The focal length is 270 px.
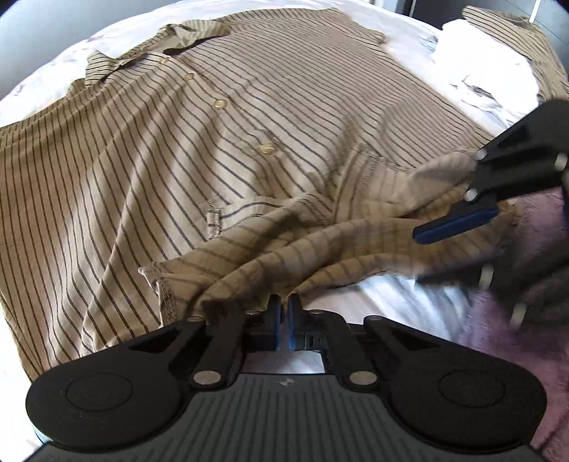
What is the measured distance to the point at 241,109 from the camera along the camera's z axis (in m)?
0.278

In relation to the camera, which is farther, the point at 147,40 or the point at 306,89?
the point at 147,40

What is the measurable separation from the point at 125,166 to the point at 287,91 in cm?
21.2

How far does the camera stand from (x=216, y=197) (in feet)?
0.726

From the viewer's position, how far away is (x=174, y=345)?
0.069m

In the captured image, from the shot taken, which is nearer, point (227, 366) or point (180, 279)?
point (227, 366)

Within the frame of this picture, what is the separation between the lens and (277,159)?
0.242 metres

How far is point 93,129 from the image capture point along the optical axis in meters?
0.267

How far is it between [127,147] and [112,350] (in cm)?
26.1

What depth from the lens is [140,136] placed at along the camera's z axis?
25.4 centimetres

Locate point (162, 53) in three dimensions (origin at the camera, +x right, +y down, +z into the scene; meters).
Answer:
(-0.224, -0.331, 0.357)

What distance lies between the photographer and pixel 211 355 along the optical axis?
0.222 ft

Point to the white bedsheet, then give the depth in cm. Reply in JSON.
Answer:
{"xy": [372, 294], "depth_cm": 18.7}

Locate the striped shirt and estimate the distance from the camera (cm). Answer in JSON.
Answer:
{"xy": [199, 150], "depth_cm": 24.7}

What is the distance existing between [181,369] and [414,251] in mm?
188

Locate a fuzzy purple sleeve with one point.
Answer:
(503, 336)

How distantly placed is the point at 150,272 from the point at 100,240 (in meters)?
0.103

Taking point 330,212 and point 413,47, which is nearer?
point 330,212

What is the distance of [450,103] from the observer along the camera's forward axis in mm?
316

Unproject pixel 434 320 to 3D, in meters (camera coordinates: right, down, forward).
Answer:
(0.117, 0.067, 0.177)
